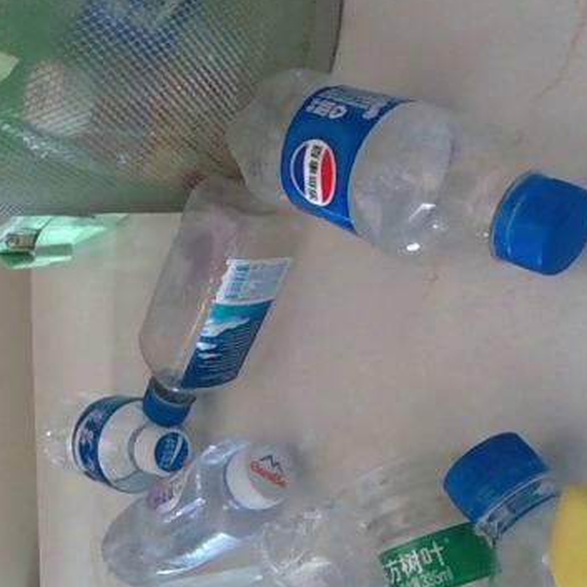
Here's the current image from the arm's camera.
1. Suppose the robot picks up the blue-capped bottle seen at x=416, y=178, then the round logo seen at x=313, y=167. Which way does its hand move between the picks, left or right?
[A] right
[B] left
[B] left
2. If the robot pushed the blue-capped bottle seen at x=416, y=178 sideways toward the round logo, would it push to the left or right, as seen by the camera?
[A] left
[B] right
[A] left
